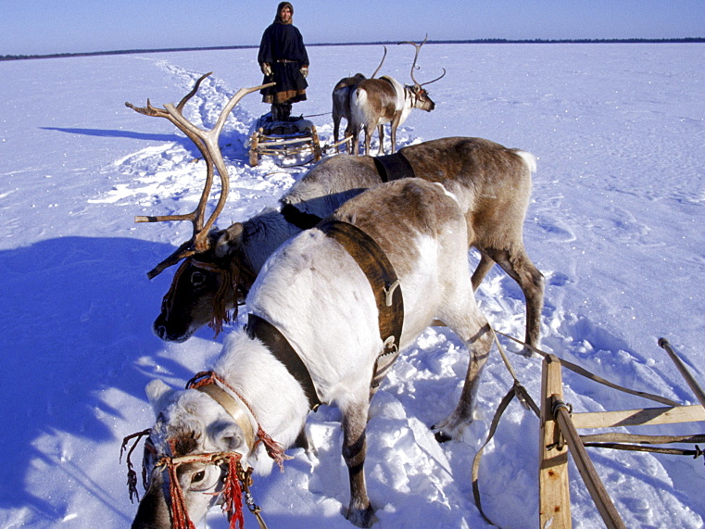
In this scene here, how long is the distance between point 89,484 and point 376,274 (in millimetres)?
2012

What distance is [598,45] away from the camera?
61.9m

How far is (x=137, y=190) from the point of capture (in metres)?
7.50

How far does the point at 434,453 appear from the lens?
2703mm

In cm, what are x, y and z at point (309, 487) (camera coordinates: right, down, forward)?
(-24, 126, 248)

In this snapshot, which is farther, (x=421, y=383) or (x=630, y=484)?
(x=421, y=383)

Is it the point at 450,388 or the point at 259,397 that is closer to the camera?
the point at 259,397

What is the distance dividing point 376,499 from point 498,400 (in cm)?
117

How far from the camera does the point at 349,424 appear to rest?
2.25 meters

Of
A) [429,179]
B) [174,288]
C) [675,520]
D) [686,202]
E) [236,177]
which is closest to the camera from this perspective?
[675,520]

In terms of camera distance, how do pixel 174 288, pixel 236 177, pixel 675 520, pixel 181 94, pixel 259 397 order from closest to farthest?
pixel 259 397, pixel 675 520, pixel 174 288, pixel 236 177, pixel 181 94

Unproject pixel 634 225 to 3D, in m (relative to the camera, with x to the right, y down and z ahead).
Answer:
(3.49, -0.48, 5.79)

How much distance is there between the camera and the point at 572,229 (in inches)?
227

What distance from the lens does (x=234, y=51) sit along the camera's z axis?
66947mm

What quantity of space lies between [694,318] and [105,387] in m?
4.76

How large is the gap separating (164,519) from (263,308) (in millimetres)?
889

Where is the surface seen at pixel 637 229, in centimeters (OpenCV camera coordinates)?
(347, -42, 568)

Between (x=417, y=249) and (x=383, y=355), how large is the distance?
1.94 feet

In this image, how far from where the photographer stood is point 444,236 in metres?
2.56

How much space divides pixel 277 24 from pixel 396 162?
19.9 feet

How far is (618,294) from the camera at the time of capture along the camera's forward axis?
4288mm

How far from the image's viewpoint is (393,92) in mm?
8998

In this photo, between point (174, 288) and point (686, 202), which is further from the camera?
point (686, 202)
